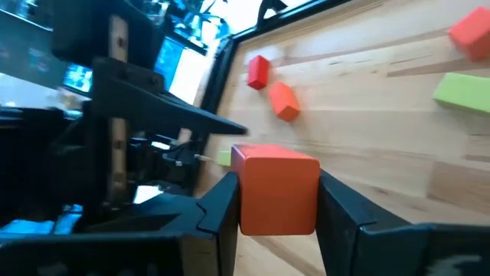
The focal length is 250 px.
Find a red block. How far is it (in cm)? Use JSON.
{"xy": [259, 64], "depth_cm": 50.2}
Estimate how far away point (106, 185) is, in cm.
15.5
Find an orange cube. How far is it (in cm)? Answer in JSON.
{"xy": [285, 103], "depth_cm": 39.6}
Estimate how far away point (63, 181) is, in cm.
15.5
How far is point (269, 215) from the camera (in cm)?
9.2
